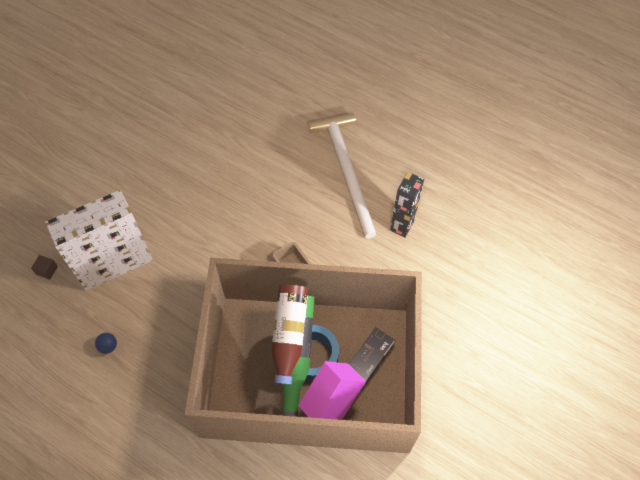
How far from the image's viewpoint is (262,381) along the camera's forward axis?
4.637 ft

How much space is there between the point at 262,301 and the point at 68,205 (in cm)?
50.3

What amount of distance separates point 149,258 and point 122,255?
74 millimetres

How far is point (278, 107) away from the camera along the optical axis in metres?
1.74

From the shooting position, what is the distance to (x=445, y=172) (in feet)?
5.42

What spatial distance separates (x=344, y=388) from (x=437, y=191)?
565 millimetres

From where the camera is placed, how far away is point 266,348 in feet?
4.74

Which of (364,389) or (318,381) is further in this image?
(364,389)

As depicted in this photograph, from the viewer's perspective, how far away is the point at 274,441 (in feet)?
4.41

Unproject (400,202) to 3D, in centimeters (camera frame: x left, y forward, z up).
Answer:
(-16.4, 146.0, 7.6)

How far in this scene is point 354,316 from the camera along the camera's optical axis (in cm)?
147.9

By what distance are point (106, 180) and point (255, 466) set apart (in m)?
0.73

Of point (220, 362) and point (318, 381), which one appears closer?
point (318, 381)

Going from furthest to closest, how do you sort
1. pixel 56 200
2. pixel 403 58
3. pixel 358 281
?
pixel 403 58 > pixel 56 200 > pixel 358 281

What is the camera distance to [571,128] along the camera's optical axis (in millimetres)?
1712

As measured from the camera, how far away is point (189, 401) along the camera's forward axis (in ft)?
4.02

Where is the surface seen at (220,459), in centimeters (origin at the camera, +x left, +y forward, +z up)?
(18.7, 134.5, -41.2)
